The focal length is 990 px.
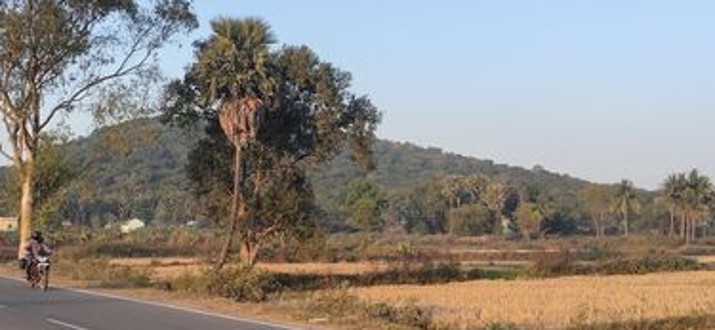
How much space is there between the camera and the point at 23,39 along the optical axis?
41.1 metres

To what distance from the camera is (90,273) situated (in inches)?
1441

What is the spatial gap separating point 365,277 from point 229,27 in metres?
12.8

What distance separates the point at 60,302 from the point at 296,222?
18766mm

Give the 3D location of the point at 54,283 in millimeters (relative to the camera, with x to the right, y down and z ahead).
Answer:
(-10360, 4039, 33521)

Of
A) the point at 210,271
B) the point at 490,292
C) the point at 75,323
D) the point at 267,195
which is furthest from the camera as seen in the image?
the point at 267,195

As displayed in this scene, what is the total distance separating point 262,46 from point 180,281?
1061cm

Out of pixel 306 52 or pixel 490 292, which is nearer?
pixel 490 292

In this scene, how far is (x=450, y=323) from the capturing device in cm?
2230

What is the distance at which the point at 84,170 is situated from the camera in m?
49.6

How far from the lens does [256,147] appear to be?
42756 mm

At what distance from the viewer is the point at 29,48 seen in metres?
41.5

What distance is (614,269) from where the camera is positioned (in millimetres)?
59485

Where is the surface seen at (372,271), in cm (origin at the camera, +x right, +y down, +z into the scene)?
(69, 490, 4549)

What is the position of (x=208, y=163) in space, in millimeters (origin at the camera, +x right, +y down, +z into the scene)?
(-6516, -84, 43212)

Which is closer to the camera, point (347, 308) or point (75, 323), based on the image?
point (75, 323)

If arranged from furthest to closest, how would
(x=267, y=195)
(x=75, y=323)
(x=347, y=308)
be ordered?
(x=267, y=195) → (x=347, y=308) → (x=75, y=323)

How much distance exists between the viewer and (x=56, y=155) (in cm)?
5042

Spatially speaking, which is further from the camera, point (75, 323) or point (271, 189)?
point (271, 189)

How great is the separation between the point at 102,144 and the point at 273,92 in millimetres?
11010

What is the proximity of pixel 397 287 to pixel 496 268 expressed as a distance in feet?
70.2

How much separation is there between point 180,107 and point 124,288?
12.6 m

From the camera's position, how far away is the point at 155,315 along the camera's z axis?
69.9 ft
